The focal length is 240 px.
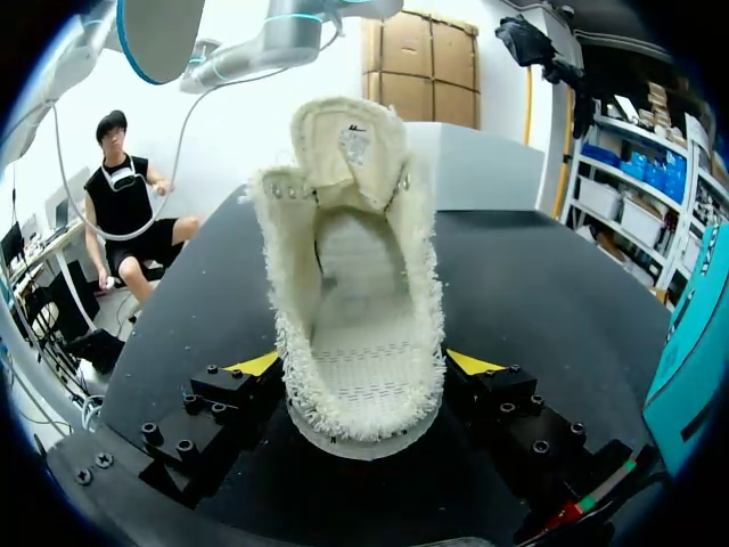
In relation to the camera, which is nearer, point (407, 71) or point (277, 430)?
point (277, 430)

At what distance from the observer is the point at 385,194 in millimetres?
152

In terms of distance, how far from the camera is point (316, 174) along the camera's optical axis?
6.15 inches

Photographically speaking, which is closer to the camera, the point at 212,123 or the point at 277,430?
the point at 277,430

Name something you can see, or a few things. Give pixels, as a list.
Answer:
- shoe (354, 286)

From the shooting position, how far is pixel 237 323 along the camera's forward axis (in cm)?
15.2

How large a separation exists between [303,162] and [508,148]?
1.253 ft

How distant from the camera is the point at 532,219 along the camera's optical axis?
0.378 m

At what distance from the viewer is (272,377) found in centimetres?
8.6

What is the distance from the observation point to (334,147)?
152mm

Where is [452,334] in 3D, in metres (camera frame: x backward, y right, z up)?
(-0.151, 0.058, -0.042)

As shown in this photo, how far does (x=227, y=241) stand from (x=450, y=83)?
1.626 metres

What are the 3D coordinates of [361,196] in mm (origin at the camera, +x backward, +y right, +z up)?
(-165, -3, 53)

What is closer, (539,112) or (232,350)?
(232,350)

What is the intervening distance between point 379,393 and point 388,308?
0.054 meters

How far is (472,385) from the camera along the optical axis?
0.073m

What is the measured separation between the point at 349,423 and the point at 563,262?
32.1 centimetres

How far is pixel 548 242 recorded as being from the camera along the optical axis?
29.2cm
